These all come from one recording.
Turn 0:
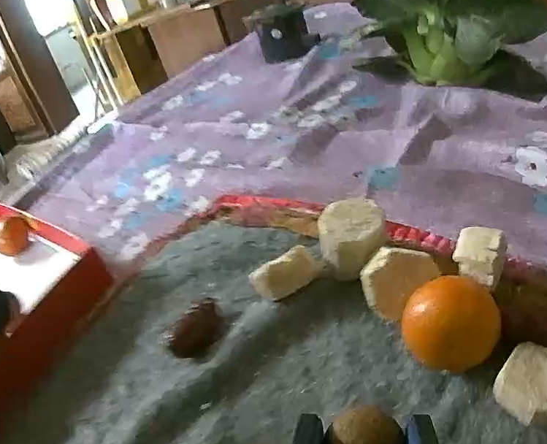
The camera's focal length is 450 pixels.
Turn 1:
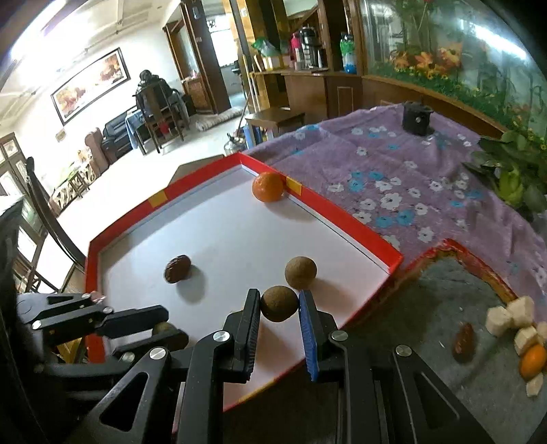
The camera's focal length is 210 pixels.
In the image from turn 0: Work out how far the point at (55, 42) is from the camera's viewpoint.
3777 millimeters
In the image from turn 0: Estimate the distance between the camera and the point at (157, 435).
164 millimeters
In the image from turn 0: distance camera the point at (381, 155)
273 millimeters
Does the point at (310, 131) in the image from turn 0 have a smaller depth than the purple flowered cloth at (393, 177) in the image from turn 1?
Nope
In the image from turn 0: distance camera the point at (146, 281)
243 millimeters
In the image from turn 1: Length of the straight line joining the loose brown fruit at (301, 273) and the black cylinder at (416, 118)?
391 millimeters
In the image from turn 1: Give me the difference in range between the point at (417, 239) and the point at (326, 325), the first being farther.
90 millimeters
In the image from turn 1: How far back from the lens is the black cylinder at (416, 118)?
288 millimeters
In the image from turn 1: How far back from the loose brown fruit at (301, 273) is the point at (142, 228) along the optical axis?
94 millimeters
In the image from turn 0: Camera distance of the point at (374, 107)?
338 millimeters
